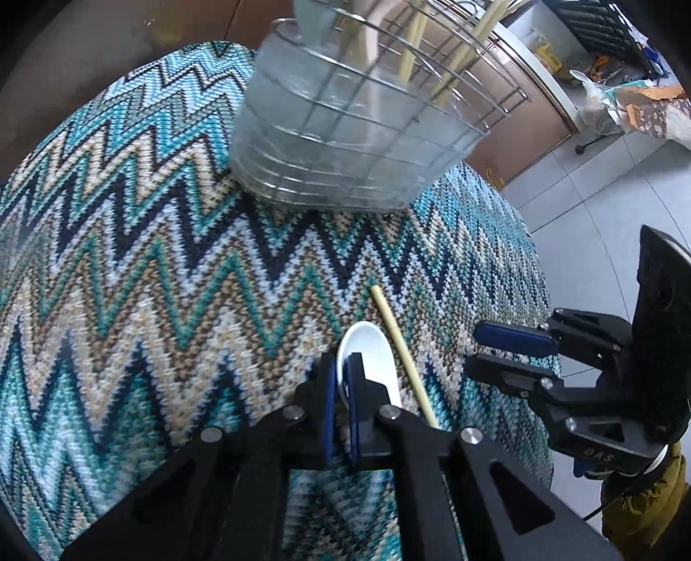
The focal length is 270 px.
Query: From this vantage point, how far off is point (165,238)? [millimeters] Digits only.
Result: 104
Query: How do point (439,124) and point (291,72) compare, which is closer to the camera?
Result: point (291,72)
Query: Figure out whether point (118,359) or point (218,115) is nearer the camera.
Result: point (118,359)
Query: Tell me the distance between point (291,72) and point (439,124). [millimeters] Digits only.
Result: 71
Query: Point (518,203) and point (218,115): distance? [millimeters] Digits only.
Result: 1043
